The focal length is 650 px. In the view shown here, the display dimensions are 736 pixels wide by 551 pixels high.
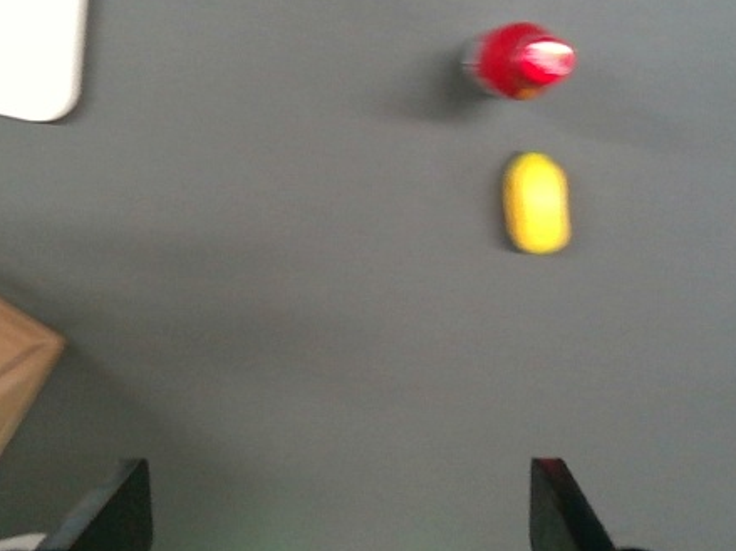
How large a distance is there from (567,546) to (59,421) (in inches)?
24.60

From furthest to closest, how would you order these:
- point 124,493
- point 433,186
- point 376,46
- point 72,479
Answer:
point 72,479 → point 433,186 → point 376,46 → point 124,493

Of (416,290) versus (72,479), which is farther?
(72,479)

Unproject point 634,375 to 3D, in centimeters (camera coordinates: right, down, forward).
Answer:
(25.3, 9.5, 61.3)

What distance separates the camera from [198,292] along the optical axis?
58.8 cm

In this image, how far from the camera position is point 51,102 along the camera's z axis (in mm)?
533

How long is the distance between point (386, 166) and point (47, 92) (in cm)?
28.9

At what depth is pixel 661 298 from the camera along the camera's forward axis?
0.588 meters

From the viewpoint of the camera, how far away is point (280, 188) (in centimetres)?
55.7

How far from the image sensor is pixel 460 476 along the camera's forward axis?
648 millimetres

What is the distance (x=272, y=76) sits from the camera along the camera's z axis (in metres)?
0.527

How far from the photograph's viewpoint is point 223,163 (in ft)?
1.806

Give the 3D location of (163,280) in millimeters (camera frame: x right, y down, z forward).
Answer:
(-184, 4, 584)

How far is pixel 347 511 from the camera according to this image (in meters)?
0.661

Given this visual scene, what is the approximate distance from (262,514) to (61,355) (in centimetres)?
25.2

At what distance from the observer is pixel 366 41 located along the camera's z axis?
0.517 metres

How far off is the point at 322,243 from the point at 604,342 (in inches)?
10.91

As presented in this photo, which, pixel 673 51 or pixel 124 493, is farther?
pixel 673 51

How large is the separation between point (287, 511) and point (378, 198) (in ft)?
1.099

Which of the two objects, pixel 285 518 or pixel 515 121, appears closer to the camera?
pixel 515 121

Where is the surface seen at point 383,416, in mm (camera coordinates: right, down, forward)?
(14, 135, 627)

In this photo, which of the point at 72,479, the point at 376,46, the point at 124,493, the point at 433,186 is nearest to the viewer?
the point at 124,493

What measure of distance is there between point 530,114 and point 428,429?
310mm
